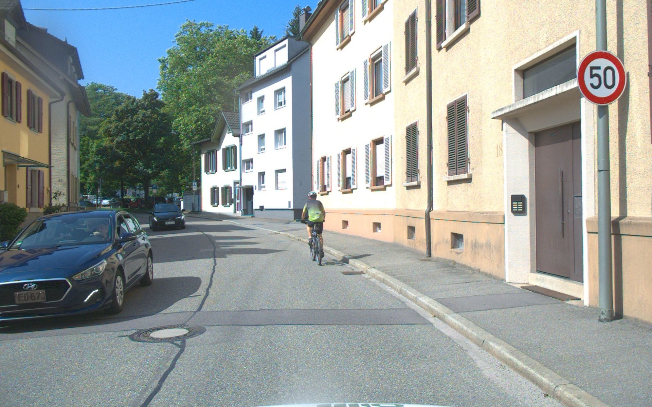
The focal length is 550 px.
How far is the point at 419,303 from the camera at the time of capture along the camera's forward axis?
839 centimetres

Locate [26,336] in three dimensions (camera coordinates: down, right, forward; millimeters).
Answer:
(1632, -3831, 6884)

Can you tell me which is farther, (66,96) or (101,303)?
(66,96)

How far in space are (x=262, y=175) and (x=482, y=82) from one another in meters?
33.8

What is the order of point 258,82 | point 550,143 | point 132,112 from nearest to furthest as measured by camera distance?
1. point 550,143
2. point 258,82
3. point 132,112

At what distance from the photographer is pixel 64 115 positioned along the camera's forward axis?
25.5 metres

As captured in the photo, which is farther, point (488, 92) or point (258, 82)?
point (258, 82)

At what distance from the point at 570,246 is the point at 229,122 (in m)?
40.8

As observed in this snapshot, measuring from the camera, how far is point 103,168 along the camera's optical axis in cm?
6416

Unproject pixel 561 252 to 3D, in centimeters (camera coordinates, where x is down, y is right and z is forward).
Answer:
(77, 358, 855)

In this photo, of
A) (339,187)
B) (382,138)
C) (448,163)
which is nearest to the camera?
(448,163)

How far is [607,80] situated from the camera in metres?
6.15

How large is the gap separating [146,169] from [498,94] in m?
60.0

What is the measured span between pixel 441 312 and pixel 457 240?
464 cm

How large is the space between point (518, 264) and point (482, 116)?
283 centimetres

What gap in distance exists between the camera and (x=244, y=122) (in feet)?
149

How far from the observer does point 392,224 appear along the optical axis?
17.3m

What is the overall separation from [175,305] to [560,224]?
19.5 ft

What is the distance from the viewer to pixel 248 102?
146 ft

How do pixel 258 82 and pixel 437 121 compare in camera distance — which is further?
pixel 258 82

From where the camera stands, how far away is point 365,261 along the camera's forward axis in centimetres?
1318

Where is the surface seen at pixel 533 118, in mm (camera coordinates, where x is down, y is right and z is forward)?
(-1237, 3219, 8732)

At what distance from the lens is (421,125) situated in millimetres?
14372
